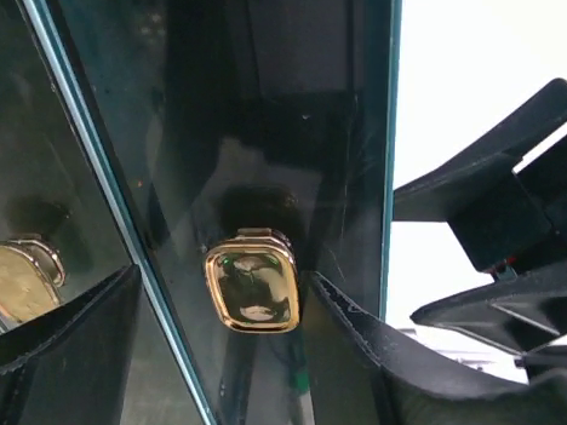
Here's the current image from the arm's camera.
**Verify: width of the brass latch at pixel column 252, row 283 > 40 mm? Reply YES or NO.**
NO

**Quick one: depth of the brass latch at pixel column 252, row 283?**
Somewhere near 13.8 cm.

